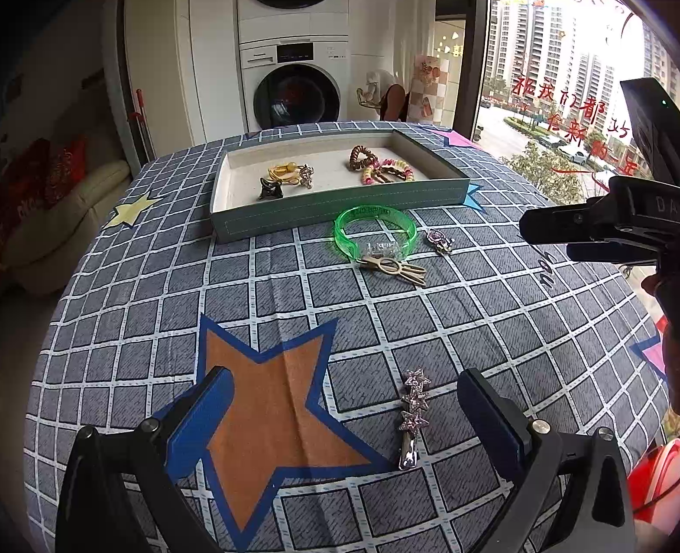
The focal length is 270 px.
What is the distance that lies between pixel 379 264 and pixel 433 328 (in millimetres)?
68

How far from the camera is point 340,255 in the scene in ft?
0.76

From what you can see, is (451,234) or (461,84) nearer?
(451,234)

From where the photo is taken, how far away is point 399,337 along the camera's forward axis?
6.82 inches

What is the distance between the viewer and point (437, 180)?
267mm

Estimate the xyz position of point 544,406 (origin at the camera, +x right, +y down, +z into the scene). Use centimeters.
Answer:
(14.4, 8.9, 13.0)

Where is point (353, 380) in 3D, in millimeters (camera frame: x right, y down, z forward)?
(8, 63, 153)

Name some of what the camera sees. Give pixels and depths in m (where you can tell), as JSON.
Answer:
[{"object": "orange star", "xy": [272, 385], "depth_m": 0.150}, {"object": "sofa", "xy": [60, 212]}, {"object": "yellow tie", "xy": [283, 171]}, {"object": "window", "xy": [557, 81]}, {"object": "beige hairpin", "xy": [395, 268], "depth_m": 0.216}, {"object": "glittery star hair clip", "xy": [413, 415], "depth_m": 0.129}]

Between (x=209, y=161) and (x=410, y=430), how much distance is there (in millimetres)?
508

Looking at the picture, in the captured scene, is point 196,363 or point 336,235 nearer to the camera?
point 196,363

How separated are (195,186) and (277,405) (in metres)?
0.35

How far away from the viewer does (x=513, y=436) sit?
57mm

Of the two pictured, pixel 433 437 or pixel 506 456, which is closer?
pixel 506 456

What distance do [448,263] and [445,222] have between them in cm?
6.7

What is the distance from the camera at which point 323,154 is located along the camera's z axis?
1.306 feet

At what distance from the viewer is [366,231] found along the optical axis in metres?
0.26

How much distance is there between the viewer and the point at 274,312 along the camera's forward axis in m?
0.19

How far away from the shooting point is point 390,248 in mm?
222
